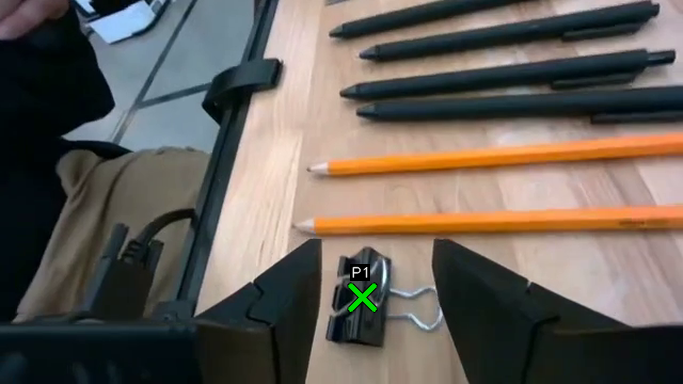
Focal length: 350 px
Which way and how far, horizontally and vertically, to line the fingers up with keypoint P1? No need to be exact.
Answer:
Left by 0 centimeters and down by 2 centimeters.
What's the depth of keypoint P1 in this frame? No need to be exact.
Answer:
About 12 centimeters.
